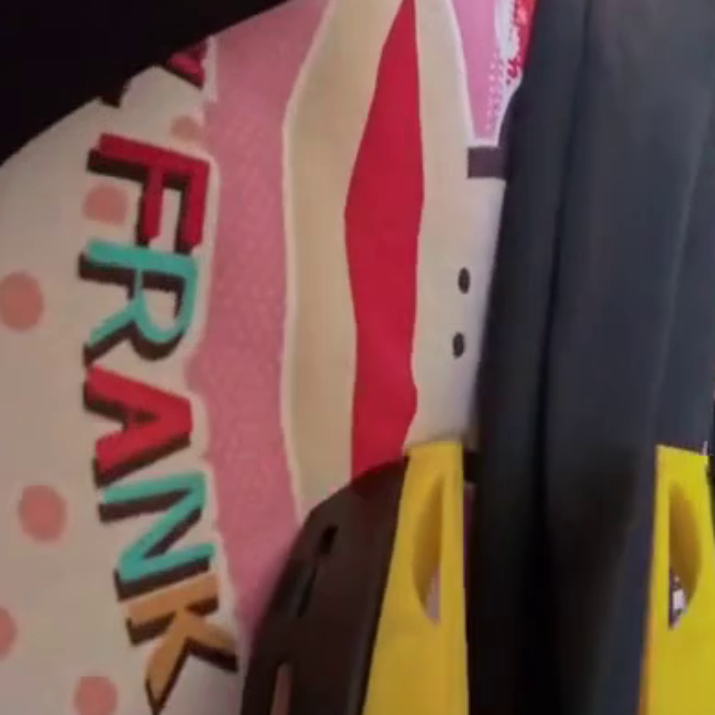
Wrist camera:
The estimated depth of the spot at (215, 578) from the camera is 3.7 in.
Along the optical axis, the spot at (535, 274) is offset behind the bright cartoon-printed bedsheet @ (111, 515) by 3.2 in.
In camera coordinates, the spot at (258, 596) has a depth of 3.9 in.
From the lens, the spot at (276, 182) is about 4.4 in away.
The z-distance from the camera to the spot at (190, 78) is 3.7 in.
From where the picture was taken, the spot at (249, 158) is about 4.2 in away.
